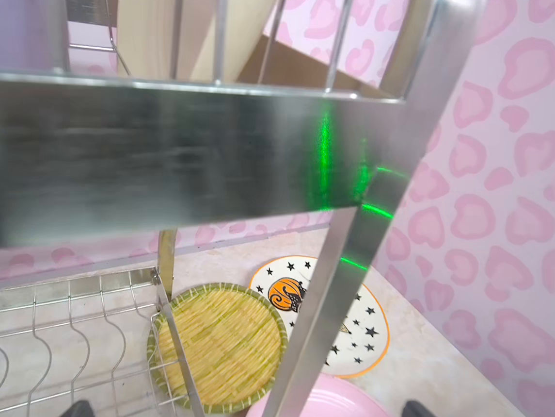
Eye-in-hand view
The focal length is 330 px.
Query: From where the camera stands, is the spot at column 432, row 293 or the spot at column 43, row 164 closer?
Result: the spot at column 43, row 164
Query: Give me the direct distance from the spot at column 120, row 344 to the spot at column 163, row 318. Report lengths in meters.
Result: 0.060 m
Query: camera to the spot at column 143, row 311 distance pls
Report lengths in meters.
Result: 0.443 m
Query: How far away from the viewer does the spot at column 120, row 344 sit, in meters?
Result: 0.392 m
Query: Please identify which of the spot at column 163, row 318 and the spot at column 541, row 219 is nearest the camera.
Result: the spot at column 163, row 318
Query: How far is the spot at column 216, row 143 from where the picture was taken, in meters?
Result: 0.065 m
